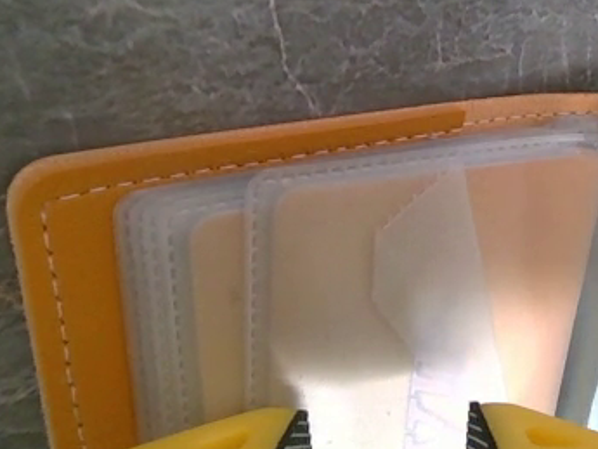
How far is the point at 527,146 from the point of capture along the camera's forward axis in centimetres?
9.5

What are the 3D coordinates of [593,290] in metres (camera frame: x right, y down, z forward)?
(0.050, 0.011, 0.111)

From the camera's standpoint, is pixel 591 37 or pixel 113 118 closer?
pixel 113 118

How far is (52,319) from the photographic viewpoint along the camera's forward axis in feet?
0.27

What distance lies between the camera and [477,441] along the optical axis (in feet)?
0.29

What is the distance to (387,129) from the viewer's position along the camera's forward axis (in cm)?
9.0

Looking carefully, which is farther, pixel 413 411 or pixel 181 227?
pixel 413 411

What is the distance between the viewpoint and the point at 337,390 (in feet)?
0.32

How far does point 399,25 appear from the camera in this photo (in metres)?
0.09

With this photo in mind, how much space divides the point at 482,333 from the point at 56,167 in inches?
2.59

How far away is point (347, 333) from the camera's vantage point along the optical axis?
0.307 feet

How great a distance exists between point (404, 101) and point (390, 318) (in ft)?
0.10

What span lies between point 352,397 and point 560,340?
0.04 m

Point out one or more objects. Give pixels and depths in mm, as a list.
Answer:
- flat sleeve pages [331, 285]: 89 mm

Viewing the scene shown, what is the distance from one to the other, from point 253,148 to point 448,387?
0.166ft

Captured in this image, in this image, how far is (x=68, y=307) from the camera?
8.1 centimetres

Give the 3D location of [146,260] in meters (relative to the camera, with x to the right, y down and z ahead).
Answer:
(-0.017, 0.004, 0.080)
